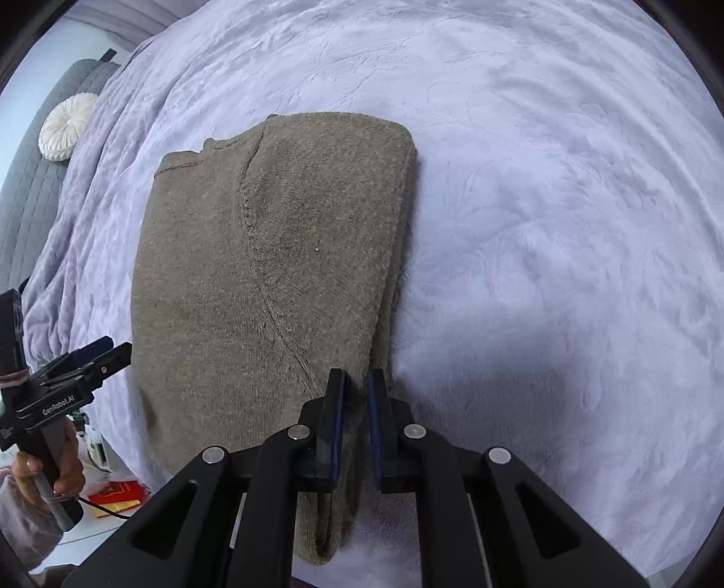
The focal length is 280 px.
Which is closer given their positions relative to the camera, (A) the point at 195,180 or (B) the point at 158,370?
(B) the point at 158,370

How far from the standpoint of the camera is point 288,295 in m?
0.130

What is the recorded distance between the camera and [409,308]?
13.6cm

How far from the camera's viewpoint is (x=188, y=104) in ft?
0.899

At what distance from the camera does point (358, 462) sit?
131mm

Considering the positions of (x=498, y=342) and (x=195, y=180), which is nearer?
(x=498, y=342)

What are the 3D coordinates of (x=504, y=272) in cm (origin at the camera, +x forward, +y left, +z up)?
(11.9, -7.2, 1.7)

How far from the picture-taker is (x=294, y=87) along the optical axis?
196 millimetres

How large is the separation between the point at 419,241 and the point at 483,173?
55mm

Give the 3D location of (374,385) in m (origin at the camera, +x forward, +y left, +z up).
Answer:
(0.102, -0.008, -0.029)

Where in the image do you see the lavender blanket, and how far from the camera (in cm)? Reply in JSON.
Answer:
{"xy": [566, 226], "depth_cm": 10.7}

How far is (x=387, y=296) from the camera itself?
13.0 cm

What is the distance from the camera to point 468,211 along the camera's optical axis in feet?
0.425

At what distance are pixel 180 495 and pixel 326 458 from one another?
1.71 inches

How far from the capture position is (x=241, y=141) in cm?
16.9

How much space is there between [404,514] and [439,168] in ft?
0.633

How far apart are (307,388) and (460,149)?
15.4 cm
